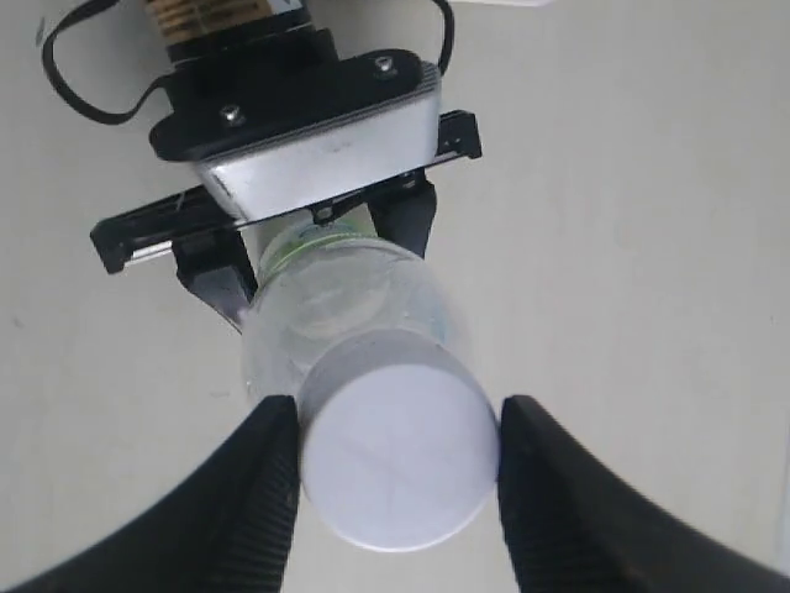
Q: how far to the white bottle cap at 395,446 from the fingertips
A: 2.3 cm
